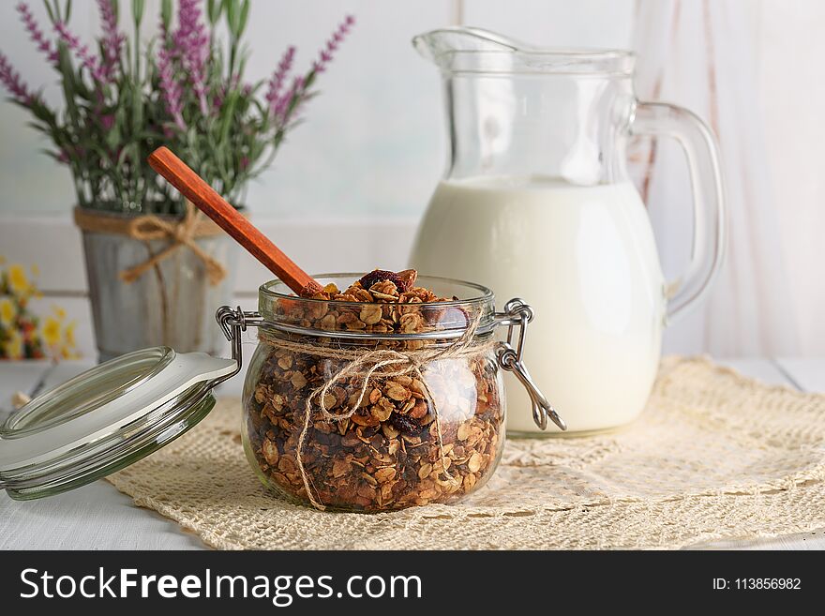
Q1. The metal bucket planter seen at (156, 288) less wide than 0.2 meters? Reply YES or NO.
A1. YES

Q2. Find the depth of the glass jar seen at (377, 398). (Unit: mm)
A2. approx. 636 millimeters

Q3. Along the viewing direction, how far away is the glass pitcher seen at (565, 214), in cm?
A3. approx. 76.4 centimeters

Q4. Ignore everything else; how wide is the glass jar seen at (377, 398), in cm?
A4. approx. 10.0 centimeters

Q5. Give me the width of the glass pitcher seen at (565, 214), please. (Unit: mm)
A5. approx. 167 millimeters

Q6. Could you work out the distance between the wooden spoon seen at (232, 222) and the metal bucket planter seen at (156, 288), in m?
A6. approx. 0.212 meters

